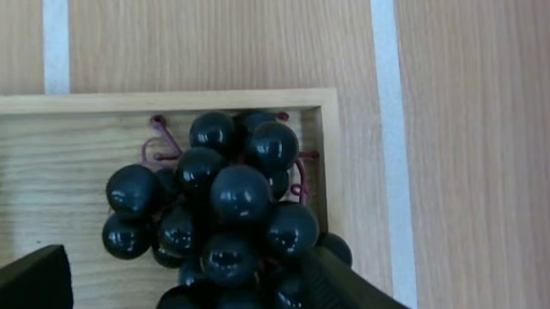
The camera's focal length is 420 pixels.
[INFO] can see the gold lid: N
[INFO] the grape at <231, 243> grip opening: 1.9 centimetres
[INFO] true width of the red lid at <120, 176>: not in this picture
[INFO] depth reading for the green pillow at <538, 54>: not in frame
